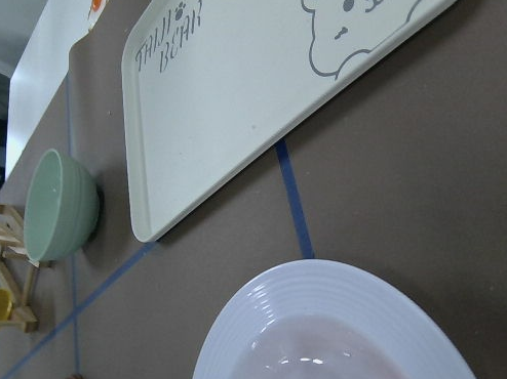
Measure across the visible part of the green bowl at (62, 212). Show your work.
True span ~ 11.9 cm
Edges: (53, 259), (70, 158)
Span in pixels = sqrt((70 - 53)**2 + (259 - 158)**2) = 102 px
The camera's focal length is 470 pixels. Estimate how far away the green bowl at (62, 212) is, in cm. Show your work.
Distance = focal length * true span / span in pixels = 470 * 11.9 / 102 = 54.8 cm
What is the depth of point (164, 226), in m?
0.428
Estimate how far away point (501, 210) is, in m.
0.221
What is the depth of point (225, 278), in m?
0.373
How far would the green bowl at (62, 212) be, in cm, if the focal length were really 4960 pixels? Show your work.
Distance = focal length * true span / span in pixels = 4960 * 11.9 / 102 = 578.7 cm
